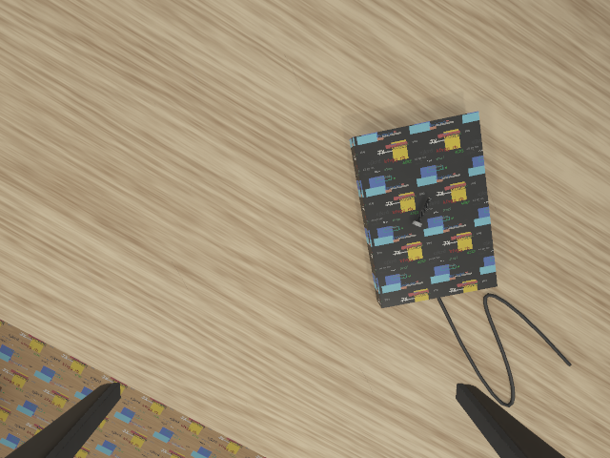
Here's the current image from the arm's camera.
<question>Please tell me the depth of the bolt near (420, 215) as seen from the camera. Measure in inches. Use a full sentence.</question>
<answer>In camera coordinates, the bolt near (420, 215) has a depth of 13.2 in.</answer>
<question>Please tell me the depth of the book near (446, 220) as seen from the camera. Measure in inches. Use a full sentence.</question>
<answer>In camera coordinates, the book near (446, 220) has a depth of 13.5 in.</answer>
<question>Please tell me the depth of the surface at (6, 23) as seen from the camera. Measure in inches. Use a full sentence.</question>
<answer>In camera coordinates, the surface at (6, 23) has a depth of 12.8 in.</answer>
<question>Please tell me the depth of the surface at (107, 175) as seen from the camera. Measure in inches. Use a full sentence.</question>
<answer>In camera coordinates, the surface at (107, 175) has a depth of 13.9 in.</answer>
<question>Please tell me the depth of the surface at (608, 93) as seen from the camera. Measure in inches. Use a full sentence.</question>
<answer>In camera coordinates, the surface at (608, 93) has a depth of 13.7 in.</answer>
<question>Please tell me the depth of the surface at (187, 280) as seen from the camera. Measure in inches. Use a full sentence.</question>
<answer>In camera coordinates, the surface at (187, 280) has a depth of 14.7 in.</answer>
